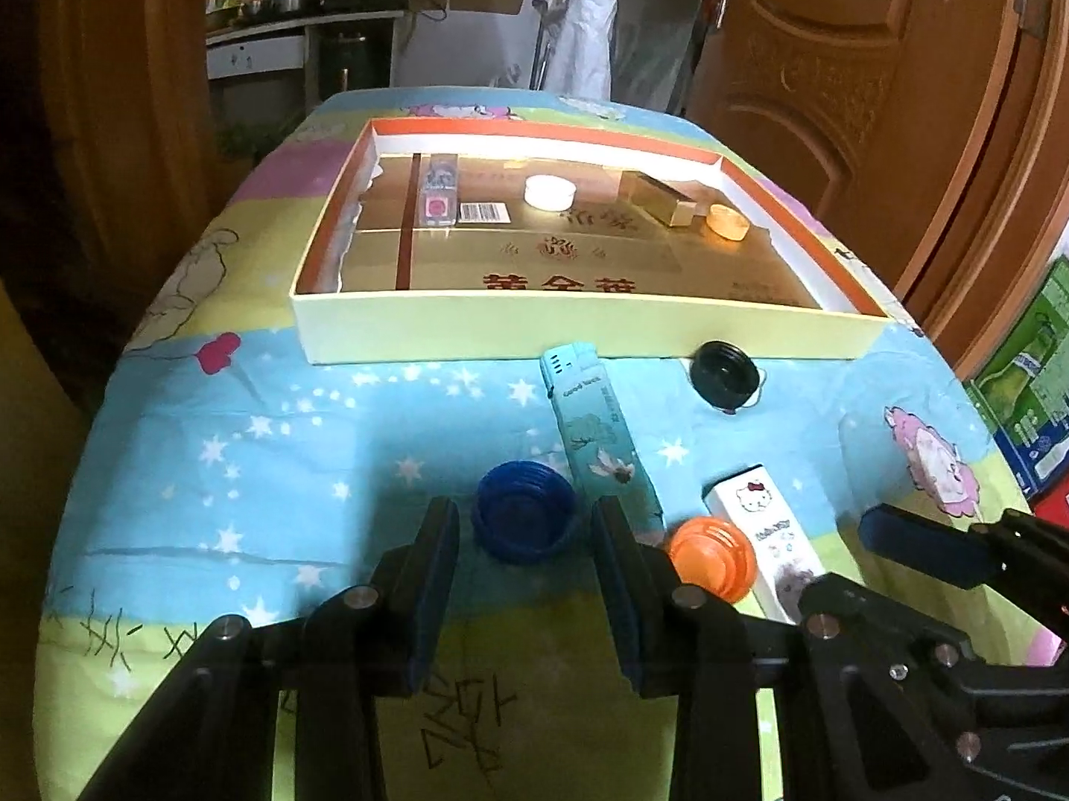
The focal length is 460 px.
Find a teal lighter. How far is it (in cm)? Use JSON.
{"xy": [597, 438], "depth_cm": 14.9}
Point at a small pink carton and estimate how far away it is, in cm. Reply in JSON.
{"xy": [437, 198], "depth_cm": 21.8}
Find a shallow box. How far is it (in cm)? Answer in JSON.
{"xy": [578, 336], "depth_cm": 17.4}
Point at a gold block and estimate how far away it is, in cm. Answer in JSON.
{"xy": [664, 202], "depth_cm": 26.1}
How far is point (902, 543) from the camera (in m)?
0.112
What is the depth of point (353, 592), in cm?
7.8
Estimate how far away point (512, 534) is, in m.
0.129
